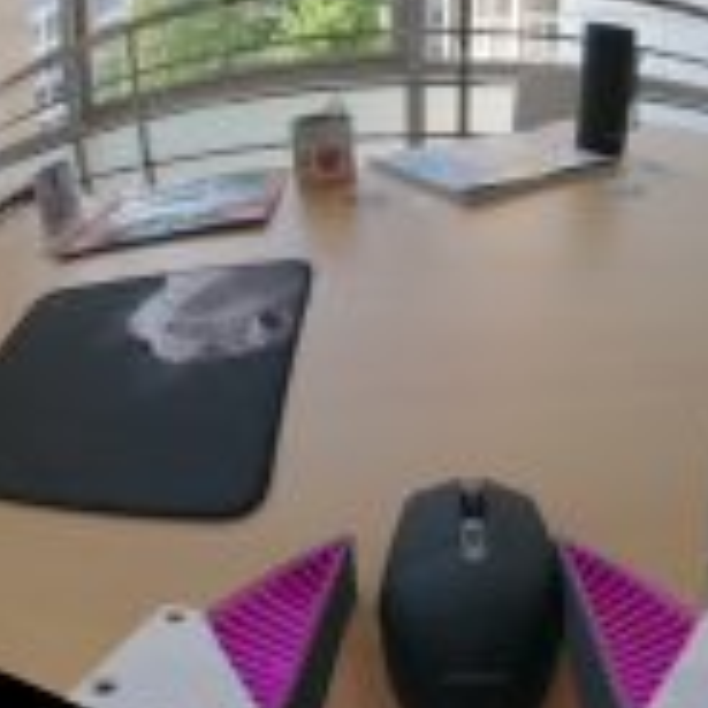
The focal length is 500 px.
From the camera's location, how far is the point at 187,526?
22.3 cm

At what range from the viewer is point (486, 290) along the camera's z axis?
1.180 feet

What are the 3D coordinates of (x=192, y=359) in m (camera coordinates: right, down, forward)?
(-0.108, 0.003, 0.325)

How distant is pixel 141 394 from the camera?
0.303 m

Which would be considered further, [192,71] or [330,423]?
[192,71]

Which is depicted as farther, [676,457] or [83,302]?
[83,302]

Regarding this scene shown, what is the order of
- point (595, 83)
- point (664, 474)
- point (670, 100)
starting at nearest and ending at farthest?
point (664, 474) < point (595, 83) < point (670, 100)

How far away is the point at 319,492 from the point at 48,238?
1.964 ft

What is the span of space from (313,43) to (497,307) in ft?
5.835

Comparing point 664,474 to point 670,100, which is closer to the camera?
point 664,474

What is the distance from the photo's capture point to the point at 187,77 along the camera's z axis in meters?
1.763

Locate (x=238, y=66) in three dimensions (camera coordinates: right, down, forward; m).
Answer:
(-0.508, -1.127, 1.731)

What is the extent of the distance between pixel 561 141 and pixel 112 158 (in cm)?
202.3

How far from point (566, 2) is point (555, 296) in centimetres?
177.0

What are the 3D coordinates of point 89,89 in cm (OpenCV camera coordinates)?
(-129.4, -119.2, 182.8)

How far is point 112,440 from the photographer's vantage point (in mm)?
272

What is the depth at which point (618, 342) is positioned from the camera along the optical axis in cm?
29.4

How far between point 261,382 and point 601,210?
39.6 cm

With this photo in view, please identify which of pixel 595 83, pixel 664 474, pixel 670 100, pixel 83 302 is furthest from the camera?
pixel 670 100

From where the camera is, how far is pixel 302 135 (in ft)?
1.731

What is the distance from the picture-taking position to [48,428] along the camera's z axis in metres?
0.285

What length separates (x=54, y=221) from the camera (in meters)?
0.645

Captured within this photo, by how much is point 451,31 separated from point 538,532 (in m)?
1.841
